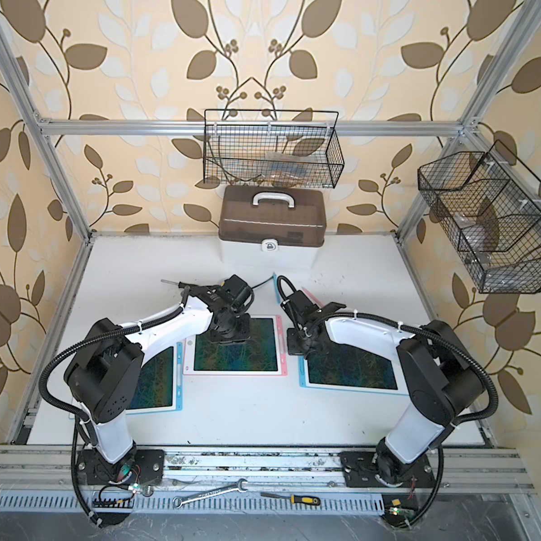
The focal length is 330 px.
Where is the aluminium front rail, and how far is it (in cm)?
(460, 468), 77.4 cm
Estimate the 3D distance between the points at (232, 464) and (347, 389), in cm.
34.7
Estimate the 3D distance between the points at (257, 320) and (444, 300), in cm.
59.8
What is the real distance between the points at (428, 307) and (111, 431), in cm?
101.8
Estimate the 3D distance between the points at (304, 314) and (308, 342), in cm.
7.0
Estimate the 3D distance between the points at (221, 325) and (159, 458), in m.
0.374
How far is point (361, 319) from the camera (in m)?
0.610
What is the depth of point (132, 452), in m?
0.670
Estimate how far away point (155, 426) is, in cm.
89.0
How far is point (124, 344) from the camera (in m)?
0.503
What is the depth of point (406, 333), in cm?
52.3
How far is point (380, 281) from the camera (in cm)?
110.2
